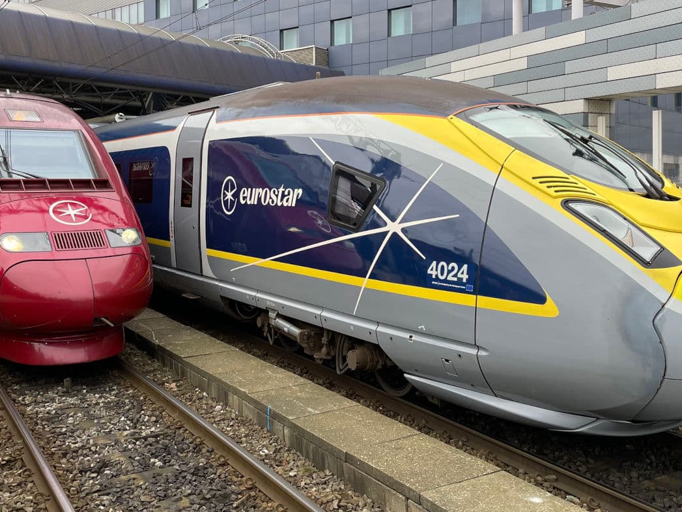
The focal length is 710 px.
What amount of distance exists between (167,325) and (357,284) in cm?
429

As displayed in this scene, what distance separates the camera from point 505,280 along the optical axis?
4.66 meters

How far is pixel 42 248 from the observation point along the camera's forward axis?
661 cm

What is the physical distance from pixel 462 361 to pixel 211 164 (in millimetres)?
4131

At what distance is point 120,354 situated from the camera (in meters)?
8.31

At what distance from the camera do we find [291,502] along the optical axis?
4.47 meters

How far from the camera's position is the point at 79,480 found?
16.6ft

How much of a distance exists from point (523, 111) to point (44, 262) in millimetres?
4405

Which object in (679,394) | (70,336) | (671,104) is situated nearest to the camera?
(679,394)

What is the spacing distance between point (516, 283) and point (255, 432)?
2.58m

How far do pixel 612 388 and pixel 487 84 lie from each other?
37.3 ft

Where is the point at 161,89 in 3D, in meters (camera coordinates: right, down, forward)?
(-5.49, -5.09, 22.01)

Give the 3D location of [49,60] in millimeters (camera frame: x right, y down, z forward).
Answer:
(-7751, -5175, 19126)

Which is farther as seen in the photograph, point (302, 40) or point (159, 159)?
point (302, 40)

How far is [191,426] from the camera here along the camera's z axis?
19.6 feet

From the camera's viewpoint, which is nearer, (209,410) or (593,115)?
(209,410)

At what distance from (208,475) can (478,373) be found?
6.66 feet

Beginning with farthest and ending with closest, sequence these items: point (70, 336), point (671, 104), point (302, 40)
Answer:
point (302, 40) → point (671, 104) → point (70, 336)

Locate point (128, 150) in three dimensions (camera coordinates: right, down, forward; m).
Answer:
(-3.07, -1.52, 10.39)

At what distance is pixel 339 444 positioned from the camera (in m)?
4.95

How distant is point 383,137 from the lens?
5667 mm

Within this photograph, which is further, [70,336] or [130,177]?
[130,177]

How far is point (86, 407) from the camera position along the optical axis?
6582 mm
